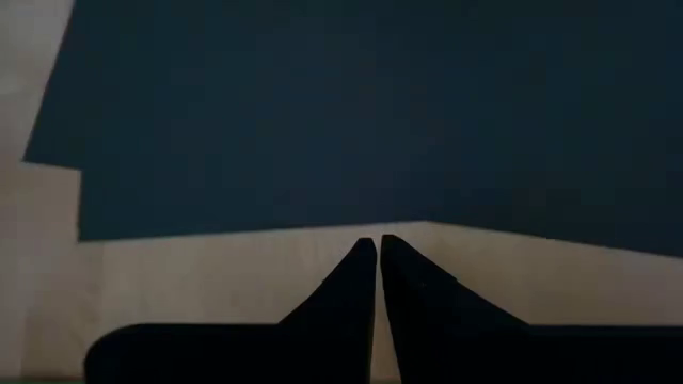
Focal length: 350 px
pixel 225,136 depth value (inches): 6
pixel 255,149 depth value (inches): 6
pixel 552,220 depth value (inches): 4
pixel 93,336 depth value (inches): 6
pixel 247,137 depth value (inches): 6
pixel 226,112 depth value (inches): 6
